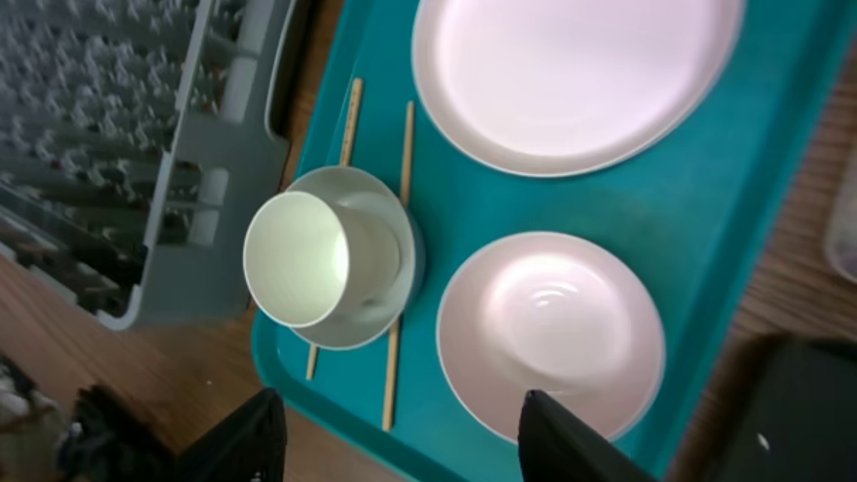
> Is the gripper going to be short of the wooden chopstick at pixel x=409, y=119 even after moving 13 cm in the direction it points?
Yes
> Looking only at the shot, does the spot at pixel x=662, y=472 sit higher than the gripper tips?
No
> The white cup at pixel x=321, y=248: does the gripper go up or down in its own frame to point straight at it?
Down
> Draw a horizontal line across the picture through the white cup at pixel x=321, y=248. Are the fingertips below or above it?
Below
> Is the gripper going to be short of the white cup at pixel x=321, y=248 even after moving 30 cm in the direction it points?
No
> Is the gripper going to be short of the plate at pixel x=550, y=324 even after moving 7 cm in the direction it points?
Yes
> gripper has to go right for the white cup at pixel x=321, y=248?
No
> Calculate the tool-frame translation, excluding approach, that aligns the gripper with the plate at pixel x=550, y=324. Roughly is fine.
9 cm right, 9 cm down
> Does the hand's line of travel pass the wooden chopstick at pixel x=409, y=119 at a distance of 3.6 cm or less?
Yes
